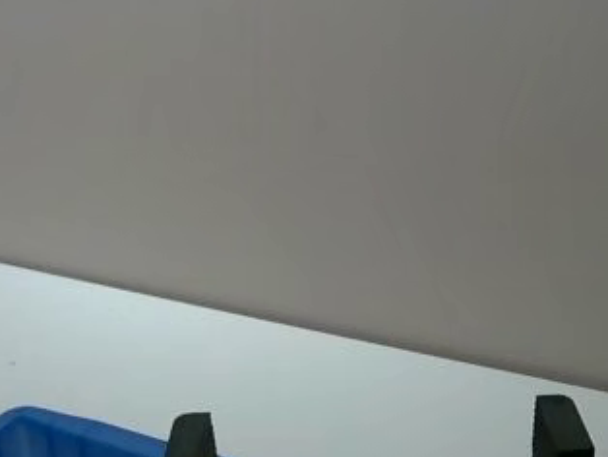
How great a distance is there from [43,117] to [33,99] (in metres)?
0.02

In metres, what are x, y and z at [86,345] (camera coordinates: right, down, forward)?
(-0.181, 0.098, 0.650)

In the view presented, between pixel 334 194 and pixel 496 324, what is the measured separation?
0.550 feet

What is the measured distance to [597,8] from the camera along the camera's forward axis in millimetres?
491

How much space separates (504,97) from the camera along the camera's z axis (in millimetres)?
537

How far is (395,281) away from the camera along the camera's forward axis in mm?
628

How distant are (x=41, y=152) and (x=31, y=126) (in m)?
0.03

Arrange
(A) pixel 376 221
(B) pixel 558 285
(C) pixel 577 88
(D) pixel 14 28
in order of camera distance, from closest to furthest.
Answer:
(C) pixel 577 88 → (B) pixel 558 285 → (A) pixel 376 221 → (D) pixel 14 28

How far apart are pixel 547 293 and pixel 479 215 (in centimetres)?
8.0

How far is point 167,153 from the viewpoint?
2.218 ft

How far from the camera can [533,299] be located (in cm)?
58.2

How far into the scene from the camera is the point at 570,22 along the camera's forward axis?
0.50 m

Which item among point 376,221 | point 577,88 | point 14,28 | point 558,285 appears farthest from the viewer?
point 14,28

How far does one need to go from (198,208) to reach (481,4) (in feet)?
0.99

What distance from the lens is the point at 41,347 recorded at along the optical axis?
0.65 metres

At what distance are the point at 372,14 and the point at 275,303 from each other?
0.27 m

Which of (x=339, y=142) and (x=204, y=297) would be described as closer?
(x=339, y=142)

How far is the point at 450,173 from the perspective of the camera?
0.57 meters

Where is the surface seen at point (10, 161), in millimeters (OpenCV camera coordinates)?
(-282, -64, 753)

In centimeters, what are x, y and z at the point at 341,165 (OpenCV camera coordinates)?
(3.1, -5.0, 61.0)

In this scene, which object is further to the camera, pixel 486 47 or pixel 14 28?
pixel 14 28

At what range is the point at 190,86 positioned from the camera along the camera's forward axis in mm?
642

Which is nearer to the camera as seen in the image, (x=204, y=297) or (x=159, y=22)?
(x=159, y=22)
